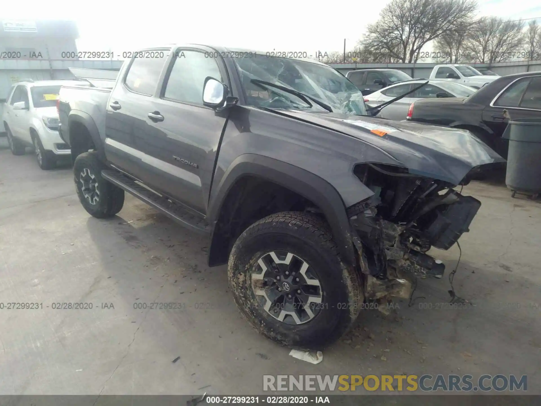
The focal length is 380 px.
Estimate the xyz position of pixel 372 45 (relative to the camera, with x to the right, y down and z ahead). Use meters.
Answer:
(9.08, -13.92, 33.94)

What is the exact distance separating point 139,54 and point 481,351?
4.11 metres

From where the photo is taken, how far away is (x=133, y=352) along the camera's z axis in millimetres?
2549

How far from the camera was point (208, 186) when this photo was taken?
2.82 meters

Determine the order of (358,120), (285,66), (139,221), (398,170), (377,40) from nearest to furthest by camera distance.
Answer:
(398,170), (358,120), (285,66), (139,221), (377,40)

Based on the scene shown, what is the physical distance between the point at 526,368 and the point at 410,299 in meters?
0.84

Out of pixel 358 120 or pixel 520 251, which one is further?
pixel 520 251

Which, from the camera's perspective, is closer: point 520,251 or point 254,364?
point 254,364

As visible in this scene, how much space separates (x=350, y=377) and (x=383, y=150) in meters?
1.39

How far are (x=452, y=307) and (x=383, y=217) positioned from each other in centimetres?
116

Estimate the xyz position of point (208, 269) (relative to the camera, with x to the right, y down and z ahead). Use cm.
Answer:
(-59, 63, 366)

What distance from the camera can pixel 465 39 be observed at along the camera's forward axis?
34.5 m

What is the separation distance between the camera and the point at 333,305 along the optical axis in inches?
89.7

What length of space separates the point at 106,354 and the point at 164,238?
1909 millimetres

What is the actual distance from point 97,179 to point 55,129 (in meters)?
3.93

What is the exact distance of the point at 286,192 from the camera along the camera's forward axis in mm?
2676

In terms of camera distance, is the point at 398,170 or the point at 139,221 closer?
the point at 398,170

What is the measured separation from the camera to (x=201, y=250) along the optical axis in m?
4.04

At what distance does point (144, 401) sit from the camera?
2.19 m

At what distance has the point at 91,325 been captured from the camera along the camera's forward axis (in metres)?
2.83

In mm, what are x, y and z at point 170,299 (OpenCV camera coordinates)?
(-824, 791, 3158)

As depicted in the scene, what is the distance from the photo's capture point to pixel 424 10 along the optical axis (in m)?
32.3

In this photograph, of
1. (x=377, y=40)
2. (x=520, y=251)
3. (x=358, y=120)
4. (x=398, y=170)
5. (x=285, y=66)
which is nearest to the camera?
(x=398, y=170)
